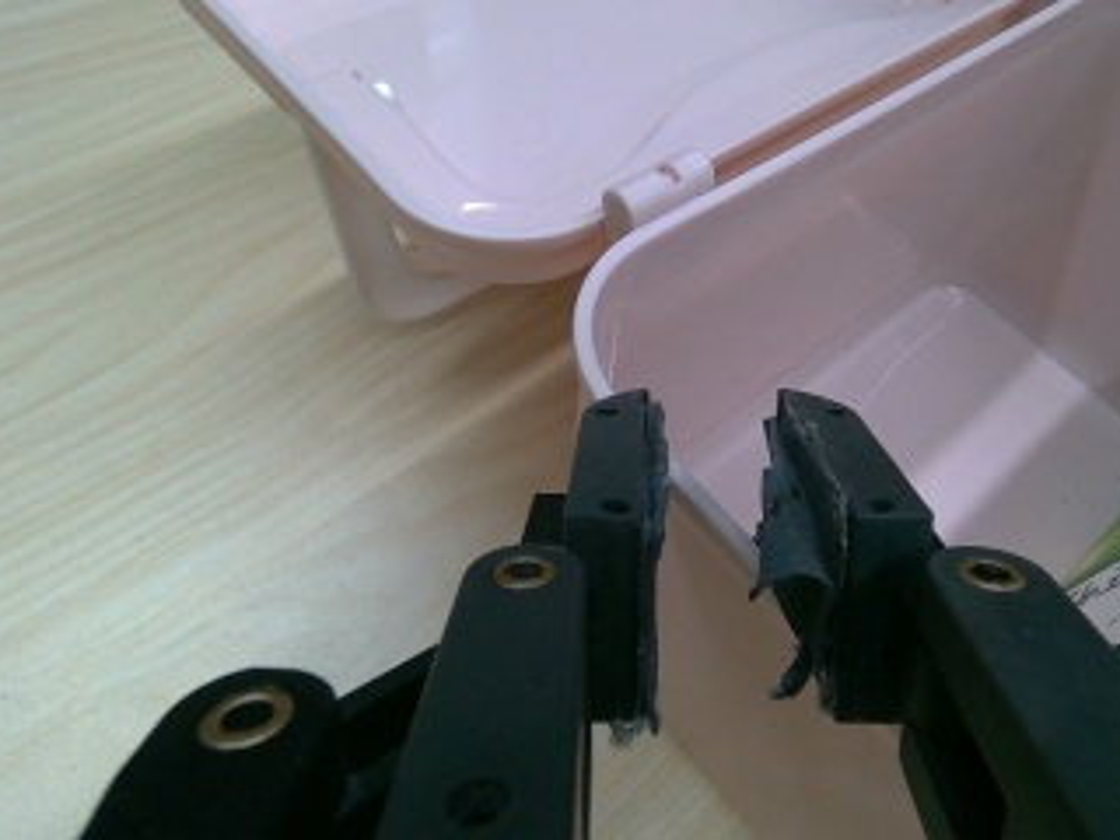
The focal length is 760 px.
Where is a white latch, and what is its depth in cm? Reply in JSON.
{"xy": [670, 183], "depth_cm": 13.1}
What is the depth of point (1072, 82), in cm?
22.3
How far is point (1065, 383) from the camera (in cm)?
29.1
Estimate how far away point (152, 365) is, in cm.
24.3
